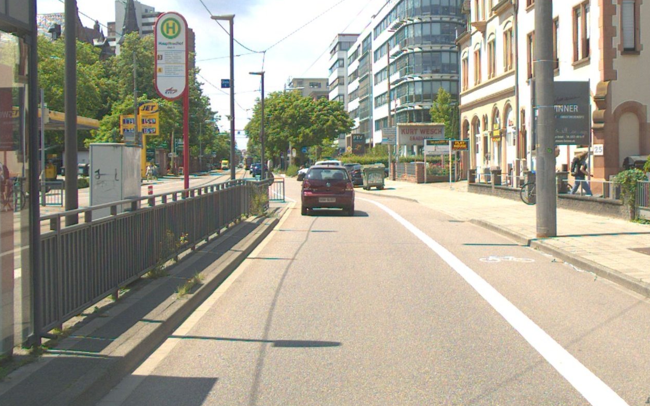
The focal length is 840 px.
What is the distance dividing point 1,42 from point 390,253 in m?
9.51

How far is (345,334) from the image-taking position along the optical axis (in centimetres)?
762

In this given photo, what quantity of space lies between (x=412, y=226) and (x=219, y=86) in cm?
580

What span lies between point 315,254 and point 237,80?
662 centimetres

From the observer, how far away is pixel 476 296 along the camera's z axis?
991cm

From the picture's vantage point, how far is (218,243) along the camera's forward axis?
47.7 feet

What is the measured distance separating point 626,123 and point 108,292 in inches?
1006

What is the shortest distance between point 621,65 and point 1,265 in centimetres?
2763

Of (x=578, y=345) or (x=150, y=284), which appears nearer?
(x=578, y=345)

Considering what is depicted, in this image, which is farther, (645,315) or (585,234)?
(585,234)

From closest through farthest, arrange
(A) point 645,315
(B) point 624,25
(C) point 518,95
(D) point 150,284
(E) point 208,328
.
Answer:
(E) point 208,328, (A) point 645,315, (D) point 150,284, (B) point 624,25, (C) point 518,95

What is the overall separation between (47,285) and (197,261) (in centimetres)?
553

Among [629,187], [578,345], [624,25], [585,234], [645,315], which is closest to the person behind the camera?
[578,345]

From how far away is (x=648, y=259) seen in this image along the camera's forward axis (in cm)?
1223

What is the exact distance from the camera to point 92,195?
9.29 m

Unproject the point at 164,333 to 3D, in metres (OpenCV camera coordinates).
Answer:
(-1.40, 1.09, 7.45)

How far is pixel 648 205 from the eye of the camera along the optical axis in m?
18.5

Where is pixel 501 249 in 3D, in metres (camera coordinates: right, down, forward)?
(3.24, 0.81, 15.26)

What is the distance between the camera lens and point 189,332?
25.7 ft

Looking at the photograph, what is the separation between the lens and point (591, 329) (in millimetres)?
7899

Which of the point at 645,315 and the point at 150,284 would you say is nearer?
the point at 645,315

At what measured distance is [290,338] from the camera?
7506 millimetres

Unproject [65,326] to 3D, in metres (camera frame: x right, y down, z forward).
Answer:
(-2.09, 0.94, 6.90)
